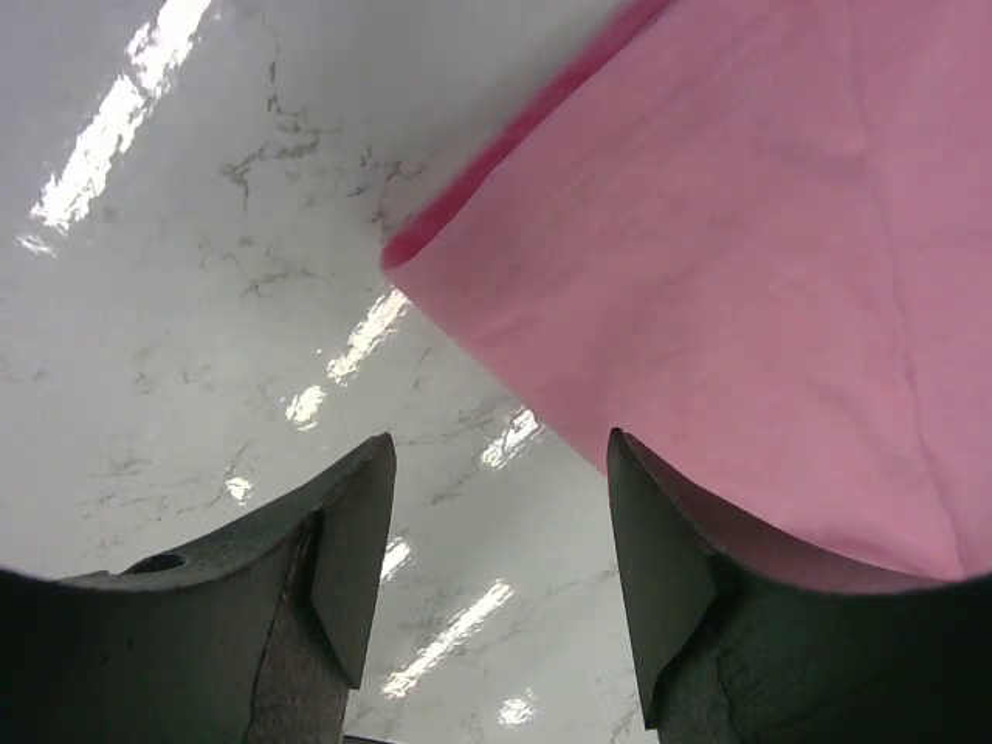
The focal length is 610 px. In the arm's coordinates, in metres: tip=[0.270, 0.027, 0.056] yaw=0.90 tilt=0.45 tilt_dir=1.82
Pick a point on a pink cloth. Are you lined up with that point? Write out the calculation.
Pink cloth: at (718, 251)
Going straight down, the gripper lands at: (456, 360)
Error right in the image ≈ 0.084 m
Error up in the image ≈ 0.029 m
Image right, in the arm's axes = (cos(yaw), sin(yaw)) = (cos(0.90), sin(0.90)) = (0.622, 0.783)
Image up, in the arm's axes = (-sin(yaw), cos(yaw)) = (-0.783, 0.622)
Move = error right × image right + error up × image up = 0.084 × (0.622, 0.783) + 0.029 × (-0.783, 0.622) = (0.030, 0.084) m
New position = tip + move = (0.270, 0.027) + (0.030, 0.084) = (0.300, 0.111) m
Distance to move = √(0.030² + 0.084²) = 0.089 m
Lined up (within 0.02 m)? 0.089 ≥ 0.02, so no
